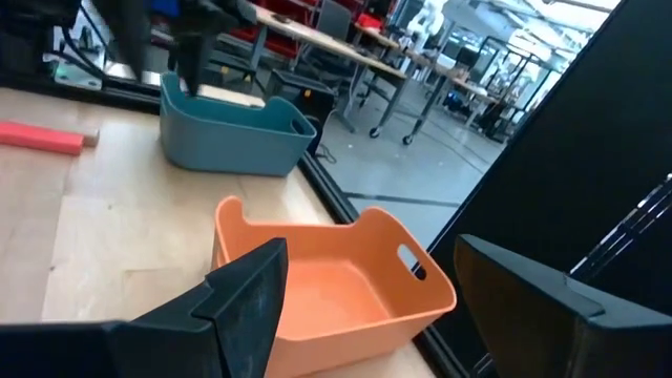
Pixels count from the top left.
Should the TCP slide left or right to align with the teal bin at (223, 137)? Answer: left
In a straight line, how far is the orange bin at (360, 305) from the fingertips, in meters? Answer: 0.266 m
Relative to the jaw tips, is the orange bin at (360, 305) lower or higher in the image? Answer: lower
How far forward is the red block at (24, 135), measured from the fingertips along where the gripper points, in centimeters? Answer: 24.0 cm
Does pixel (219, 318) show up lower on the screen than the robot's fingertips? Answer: yes
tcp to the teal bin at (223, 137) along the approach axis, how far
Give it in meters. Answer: 0.313 m
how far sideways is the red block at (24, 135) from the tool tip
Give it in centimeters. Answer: left 32.7 cm
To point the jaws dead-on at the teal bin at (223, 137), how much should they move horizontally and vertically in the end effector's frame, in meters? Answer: left 0.151 m, down 0.028 m
